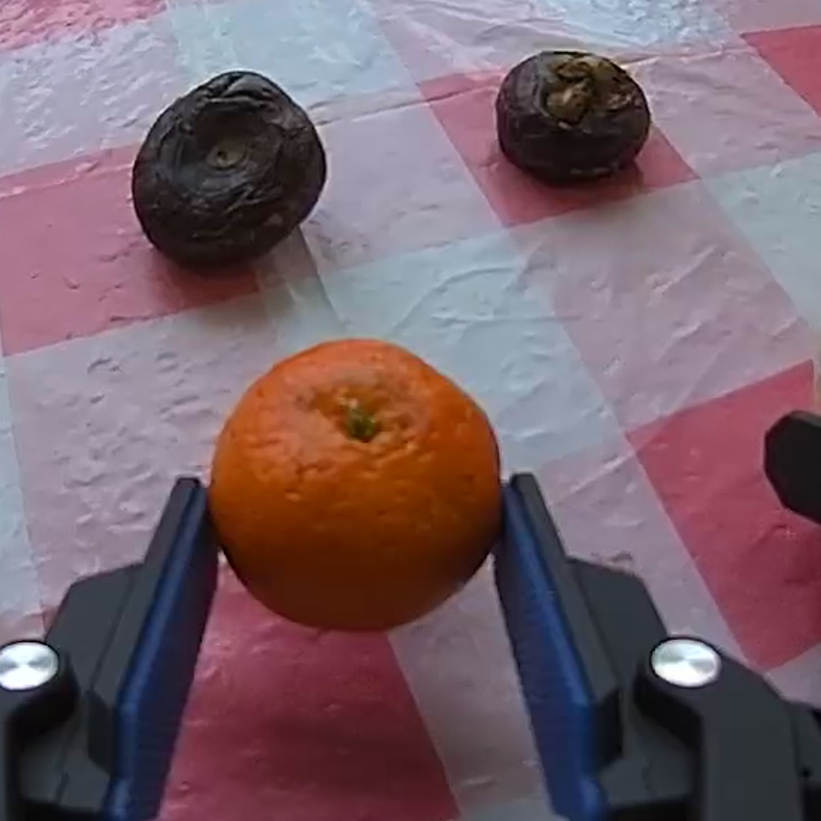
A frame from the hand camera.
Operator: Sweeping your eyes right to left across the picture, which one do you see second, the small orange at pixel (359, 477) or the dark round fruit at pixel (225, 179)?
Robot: The dark round fruit
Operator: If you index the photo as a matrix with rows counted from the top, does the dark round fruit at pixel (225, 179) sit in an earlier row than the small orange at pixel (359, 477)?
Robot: Yes
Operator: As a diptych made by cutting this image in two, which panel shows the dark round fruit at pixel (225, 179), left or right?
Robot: Left
